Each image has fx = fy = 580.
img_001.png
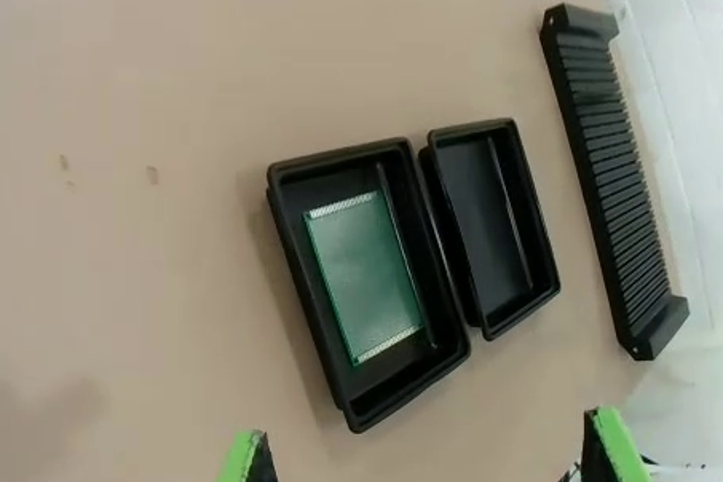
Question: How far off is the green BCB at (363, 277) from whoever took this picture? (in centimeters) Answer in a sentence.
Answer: The z-distance from the camera to the green BCB at (363, 277) is 43.3 cm.

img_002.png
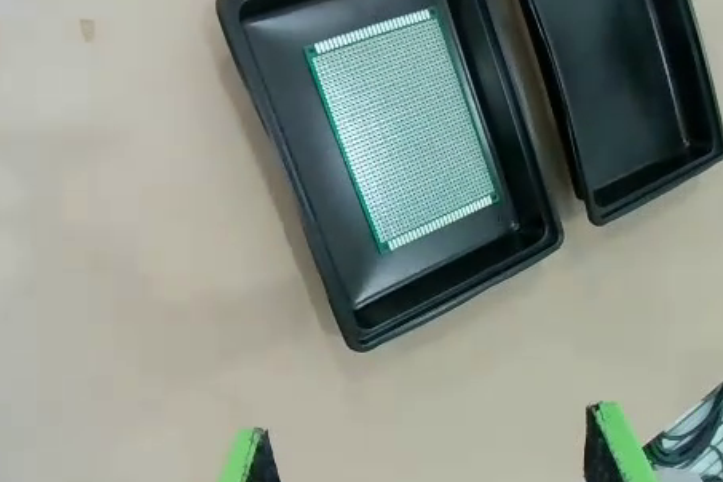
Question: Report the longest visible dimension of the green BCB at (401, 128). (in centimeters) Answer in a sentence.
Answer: The overall length of the green BCB at (401, 128) works out to 11.8 cm.

